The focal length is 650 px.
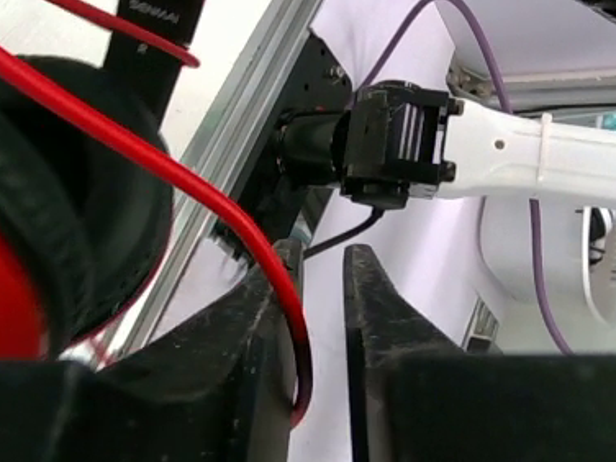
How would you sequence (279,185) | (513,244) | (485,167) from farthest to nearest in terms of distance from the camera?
(513,244) → (279,185) → (485,167)

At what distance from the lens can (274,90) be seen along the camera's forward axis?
20.30 inches

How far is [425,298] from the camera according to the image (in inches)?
30.13

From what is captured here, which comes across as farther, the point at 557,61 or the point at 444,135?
the point at 557,61

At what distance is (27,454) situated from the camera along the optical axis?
0.04 m

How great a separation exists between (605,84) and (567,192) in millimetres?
354

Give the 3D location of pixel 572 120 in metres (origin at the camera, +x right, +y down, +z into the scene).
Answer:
(0.314, -0.131, 0.738)

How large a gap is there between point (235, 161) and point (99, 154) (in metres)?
0.32

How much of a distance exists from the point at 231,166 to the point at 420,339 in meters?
0.41

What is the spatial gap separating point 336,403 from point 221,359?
569mm

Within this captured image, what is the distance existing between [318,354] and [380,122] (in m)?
0.26

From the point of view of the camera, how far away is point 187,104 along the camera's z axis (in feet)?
1.48

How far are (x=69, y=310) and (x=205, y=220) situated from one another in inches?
13.61

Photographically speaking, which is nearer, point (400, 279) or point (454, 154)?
point (454, 154)

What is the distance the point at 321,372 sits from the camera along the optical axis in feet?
2.00

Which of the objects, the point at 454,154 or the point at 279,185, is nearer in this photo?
the point at 454,154

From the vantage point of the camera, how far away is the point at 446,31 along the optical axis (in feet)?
2.46

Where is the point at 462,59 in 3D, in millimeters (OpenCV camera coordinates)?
(193, -213, 780)

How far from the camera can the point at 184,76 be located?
449 millimetres

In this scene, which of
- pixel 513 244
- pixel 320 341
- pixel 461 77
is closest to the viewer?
pixel 320 341

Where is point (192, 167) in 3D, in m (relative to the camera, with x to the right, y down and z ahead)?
(-0.082, -0.045, 0.461)

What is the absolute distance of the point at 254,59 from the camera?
0.50m

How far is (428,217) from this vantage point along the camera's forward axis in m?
0.76
